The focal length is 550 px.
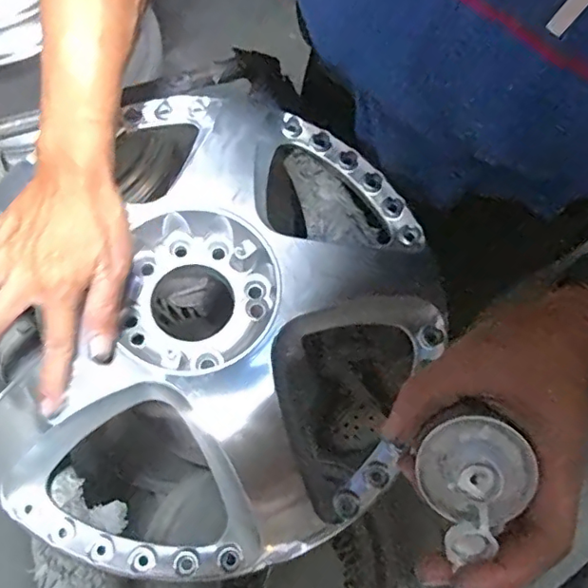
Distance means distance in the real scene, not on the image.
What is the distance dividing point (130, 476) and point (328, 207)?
0.589 metres

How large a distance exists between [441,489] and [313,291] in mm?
198

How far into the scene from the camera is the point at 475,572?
26.4cm

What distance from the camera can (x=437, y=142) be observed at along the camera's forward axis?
483 millimetres

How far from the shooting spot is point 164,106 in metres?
0.545

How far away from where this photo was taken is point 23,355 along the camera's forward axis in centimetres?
46.3

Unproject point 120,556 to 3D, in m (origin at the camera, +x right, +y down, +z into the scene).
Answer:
(-0.132, 0.199, 0.394)

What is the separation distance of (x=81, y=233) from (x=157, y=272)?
0.114m

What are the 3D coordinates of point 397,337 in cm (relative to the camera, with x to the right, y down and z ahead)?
(9.3, 4.1, 50.6)

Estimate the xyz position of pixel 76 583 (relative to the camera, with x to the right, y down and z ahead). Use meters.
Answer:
(-0.169, 0.226, 0.401)

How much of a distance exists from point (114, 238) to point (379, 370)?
0.260 meters

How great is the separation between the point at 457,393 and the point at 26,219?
316mm

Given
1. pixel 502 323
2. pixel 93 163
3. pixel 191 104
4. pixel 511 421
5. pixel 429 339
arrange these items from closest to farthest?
1. pixel 511 421
2. pixel 502 323
3. pixel 93 163
4. pixel 429 339
5. pixel 191 104

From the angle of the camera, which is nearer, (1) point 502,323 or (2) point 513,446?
(2) point 513,446

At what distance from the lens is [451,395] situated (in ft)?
0.987

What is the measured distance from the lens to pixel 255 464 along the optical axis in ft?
1.610

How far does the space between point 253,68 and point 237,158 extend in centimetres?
18.2

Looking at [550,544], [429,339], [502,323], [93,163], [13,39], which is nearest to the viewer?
[550,544]

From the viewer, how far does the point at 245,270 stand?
48.5cm

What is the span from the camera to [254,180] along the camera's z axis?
48.2cm

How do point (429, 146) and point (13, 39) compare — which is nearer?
point (429, 146)

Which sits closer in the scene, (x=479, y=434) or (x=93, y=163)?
(x=479, y=434)

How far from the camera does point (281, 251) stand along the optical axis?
45.5cm
